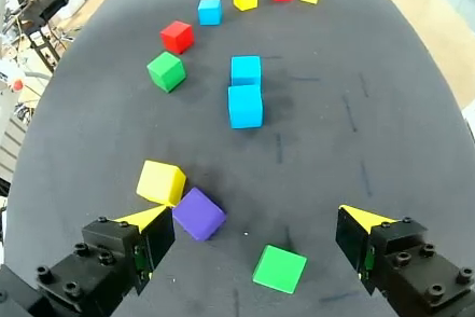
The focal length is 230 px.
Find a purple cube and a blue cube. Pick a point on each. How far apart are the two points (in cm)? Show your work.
Purple cube: pixel (199, 217), depth ≈ 15.3 cm
Blue cube: pixel (246, 105), depth ≈ 20.3 cm
Offset across the image ≈ 9.1 cm
Depth offset = 20.3 - 15.3 = 5.0 cm
Total distance = sqrt(offset across the image^2 + depth offset^2) = sqrt(9.1^2 + 5.0^2) = 10.4 cm
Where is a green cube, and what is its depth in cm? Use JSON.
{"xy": [279, 269], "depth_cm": 13.7}
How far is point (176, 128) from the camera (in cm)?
22.3
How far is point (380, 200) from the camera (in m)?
0.192
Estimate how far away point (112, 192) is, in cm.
18.4
